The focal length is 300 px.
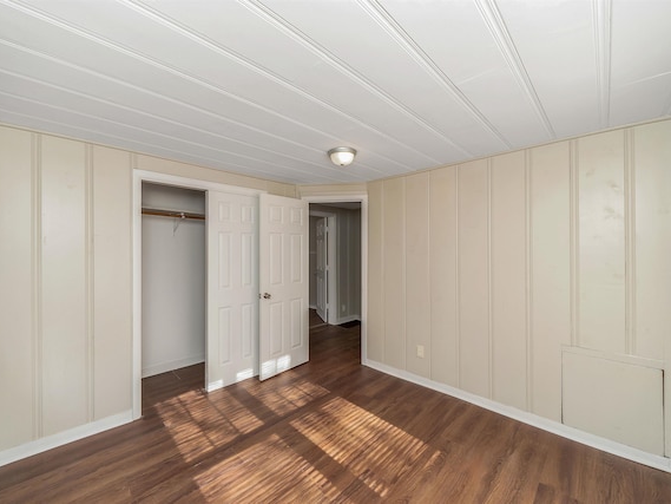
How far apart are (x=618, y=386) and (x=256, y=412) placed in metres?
2.78

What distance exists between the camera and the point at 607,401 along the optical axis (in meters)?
2.21

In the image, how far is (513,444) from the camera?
89.3 inches

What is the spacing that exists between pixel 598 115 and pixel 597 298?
126cm

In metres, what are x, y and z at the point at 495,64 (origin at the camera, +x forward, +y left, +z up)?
(1.40, -0.73, 0.85)

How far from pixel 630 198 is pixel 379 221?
6.96 feet

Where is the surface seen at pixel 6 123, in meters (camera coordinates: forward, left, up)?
(1.99, 2.20, 0.86)

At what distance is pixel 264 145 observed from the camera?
2.43 m

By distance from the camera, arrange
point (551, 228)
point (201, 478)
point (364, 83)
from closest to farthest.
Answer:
1. point (364, 83)
2. point (201, 478)
3. point (551, 228)

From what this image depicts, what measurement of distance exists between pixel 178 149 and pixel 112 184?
602mm

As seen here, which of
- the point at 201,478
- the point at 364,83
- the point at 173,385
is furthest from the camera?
the point at 173,385

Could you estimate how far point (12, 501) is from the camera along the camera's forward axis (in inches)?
67.3

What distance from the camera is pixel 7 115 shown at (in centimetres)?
187

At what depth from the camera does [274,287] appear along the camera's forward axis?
137 inches

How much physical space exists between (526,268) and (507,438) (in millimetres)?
1333

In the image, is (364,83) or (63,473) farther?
(63,473)

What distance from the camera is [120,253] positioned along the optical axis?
2.51 metres

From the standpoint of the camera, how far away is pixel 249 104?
1750 mm

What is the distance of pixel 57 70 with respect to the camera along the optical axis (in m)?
1.40

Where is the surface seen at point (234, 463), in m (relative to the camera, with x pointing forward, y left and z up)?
(2.04, 0.69, -1.42)

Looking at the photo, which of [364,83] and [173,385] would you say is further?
[173,385]

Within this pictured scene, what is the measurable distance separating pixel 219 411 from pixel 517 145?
11.1ft
